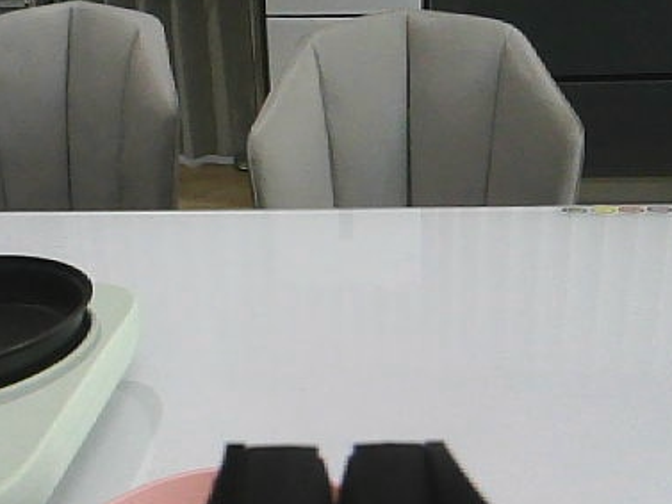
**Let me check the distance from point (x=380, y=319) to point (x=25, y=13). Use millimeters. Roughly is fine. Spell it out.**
one thousand two hundred twenty-two millimetres

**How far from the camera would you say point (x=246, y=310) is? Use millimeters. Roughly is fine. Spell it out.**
six hundred eighty millimetres

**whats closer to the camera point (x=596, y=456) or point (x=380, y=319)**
point (x=596, y=456)

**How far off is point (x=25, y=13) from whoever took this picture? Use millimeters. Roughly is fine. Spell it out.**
one thousand six hundred ten millimetres

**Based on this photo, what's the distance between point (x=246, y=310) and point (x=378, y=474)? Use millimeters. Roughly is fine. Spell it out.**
five hundred eighty millimetres

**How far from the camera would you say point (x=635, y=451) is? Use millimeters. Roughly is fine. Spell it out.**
four hundred ninety millimetres

